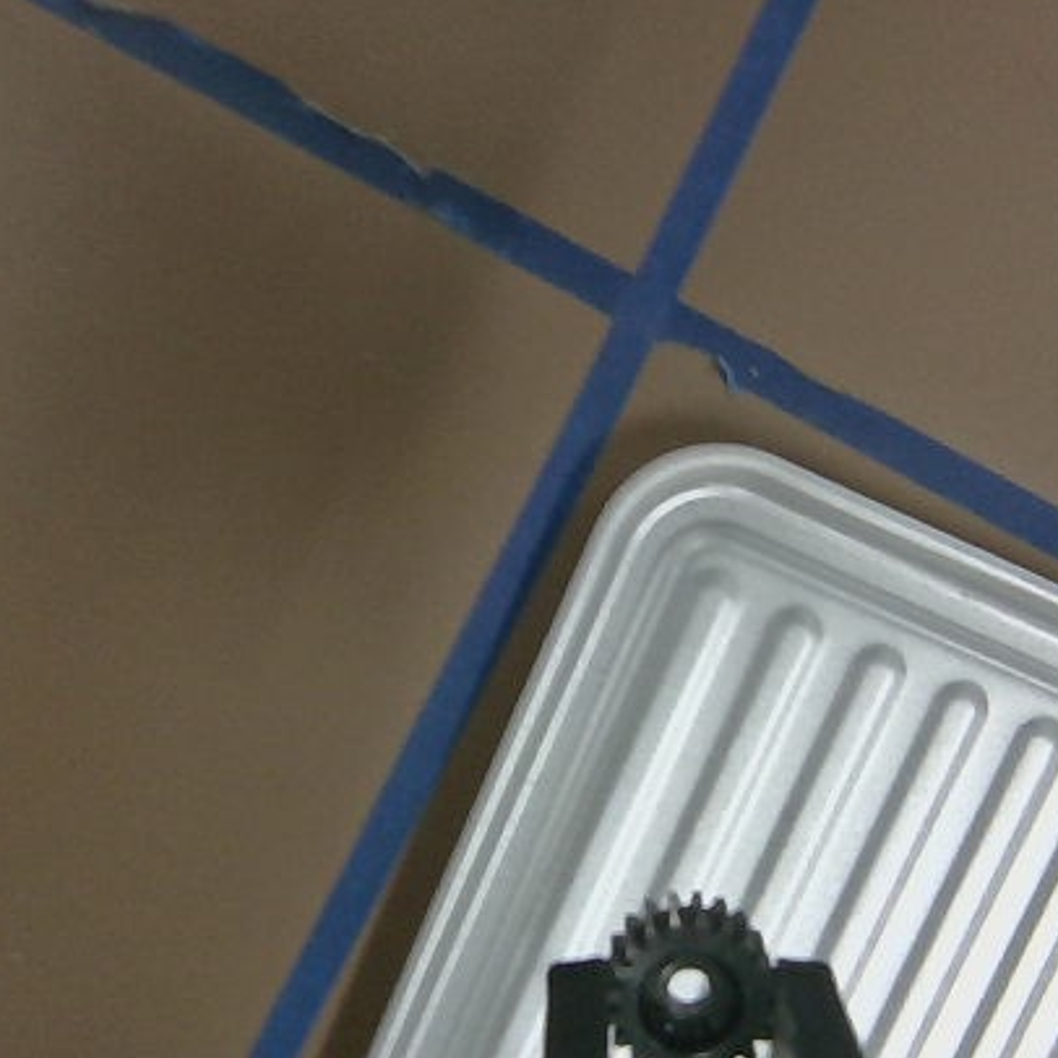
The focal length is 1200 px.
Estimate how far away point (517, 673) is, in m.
0.278
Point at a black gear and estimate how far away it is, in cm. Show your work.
Location: (689, 965)
Endpoints: (615, 993), (769, 982)
Span in the image = sqrt((769 - 615)**2 + (993 - 982)**2) = 154 px
Actual span ~ 2.0 cm
Distance = focal length * actual span / span in the image = 1200 * 2.0 / 154 = 15.6 cm
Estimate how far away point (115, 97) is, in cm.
26.0
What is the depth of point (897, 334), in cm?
27.2
